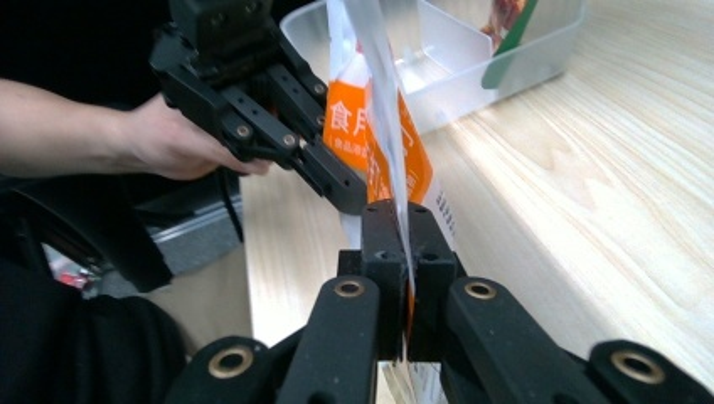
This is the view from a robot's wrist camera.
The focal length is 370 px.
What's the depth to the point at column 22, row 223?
1073 mm
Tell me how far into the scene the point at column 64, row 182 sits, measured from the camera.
409 mm
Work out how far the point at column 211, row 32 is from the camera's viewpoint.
182 mm
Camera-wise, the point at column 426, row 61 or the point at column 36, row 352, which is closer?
The point at column 36, row 352
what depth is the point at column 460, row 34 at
325 mm
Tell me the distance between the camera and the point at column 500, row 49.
281 mm
